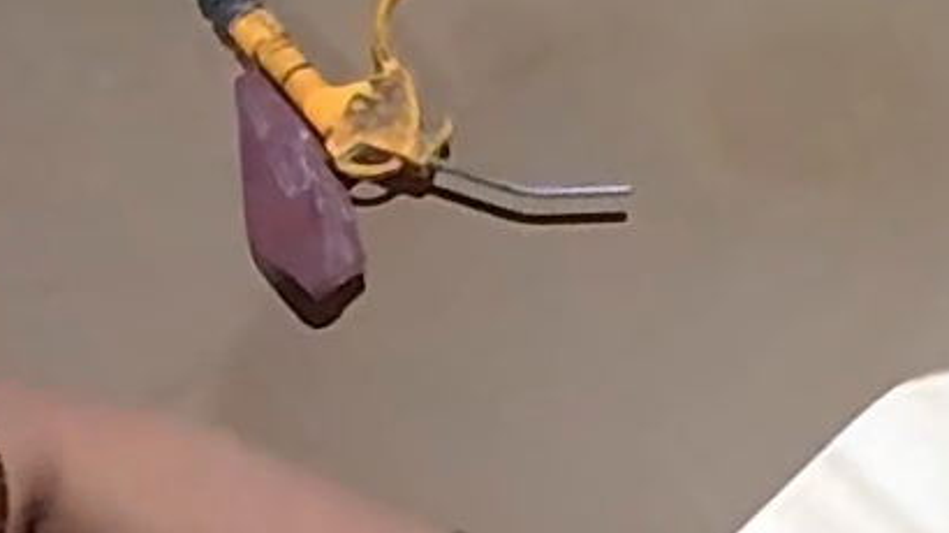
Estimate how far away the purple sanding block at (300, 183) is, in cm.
63.7
